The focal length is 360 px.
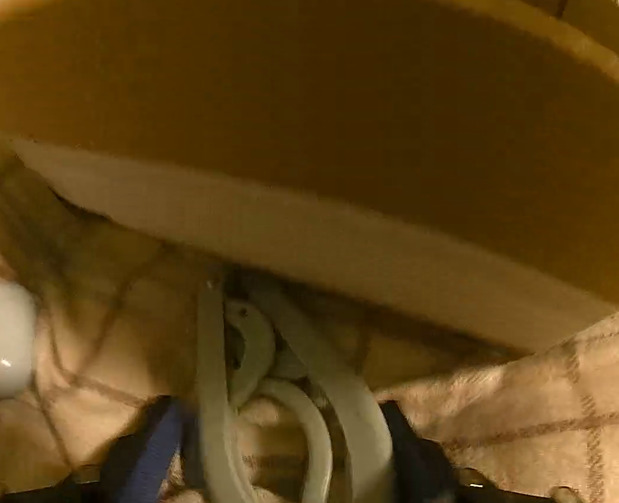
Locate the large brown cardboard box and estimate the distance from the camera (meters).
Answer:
(338, 108), 0.051 meters

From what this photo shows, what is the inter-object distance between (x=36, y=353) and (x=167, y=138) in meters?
0.098

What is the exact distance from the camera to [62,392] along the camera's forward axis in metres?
0.095

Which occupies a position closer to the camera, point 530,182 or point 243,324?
point 530,182

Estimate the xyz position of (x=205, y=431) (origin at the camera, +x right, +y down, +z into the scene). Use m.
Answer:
(-0.032, 0.055, 0.099)

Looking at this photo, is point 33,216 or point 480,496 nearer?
point 480,496

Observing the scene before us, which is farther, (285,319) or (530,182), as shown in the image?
(285,319)

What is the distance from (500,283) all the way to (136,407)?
0.110 meters

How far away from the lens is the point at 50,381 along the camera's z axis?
0.096 meters

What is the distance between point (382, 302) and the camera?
0.101m

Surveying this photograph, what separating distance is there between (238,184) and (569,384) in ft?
0.410

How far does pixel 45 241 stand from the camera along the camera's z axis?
0.141m

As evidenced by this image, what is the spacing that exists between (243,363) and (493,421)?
88 millimetres

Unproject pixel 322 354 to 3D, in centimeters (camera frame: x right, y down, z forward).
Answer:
(0.4, 3.3, 11.3)

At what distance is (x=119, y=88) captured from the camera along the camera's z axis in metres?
0.059

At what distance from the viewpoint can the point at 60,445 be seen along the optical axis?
87 millimetres

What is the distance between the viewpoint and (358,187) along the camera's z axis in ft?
0.210

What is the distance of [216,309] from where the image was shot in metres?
0.130
